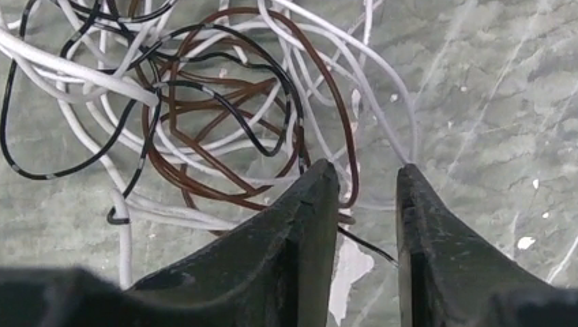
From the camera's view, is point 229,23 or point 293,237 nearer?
point 293,237

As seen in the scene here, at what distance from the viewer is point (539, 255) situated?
0.849 feet

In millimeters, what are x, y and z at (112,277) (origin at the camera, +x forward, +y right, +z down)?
(228, -61, 40)

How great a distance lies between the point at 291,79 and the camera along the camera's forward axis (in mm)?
208

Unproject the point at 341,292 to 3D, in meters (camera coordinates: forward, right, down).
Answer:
(0.247, 0.022, 0.052)

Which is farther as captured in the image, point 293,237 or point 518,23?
point 518,23

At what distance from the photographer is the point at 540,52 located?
0.726 ft

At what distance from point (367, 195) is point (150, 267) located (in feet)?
0.275

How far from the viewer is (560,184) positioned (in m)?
0.246

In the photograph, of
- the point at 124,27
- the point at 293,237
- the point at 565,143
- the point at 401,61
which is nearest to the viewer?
the point at 293,237

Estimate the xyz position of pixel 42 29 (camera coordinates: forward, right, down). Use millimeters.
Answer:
(193, -75, -42)

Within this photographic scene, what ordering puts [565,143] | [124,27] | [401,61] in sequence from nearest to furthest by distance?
[124,27], [401,61], [565,143]

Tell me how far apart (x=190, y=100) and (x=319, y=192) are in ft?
0.326

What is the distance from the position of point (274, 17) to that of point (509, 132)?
10.8 centimetres

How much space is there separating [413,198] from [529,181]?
15.3cm

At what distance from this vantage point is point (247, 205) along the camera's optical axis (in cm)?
22.3

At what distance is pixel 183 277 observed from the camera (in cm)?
8.1

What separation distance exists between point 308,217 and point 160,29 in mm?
113

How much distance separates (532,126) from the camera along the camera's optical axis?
0.765 feet

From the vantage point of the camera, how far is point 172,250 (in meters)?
0.229

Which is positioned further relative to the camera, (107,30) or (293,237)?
(107,30)

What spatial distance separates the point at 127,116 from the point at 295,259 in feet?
0.434

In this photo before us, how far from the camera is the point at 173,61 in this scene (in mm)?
196
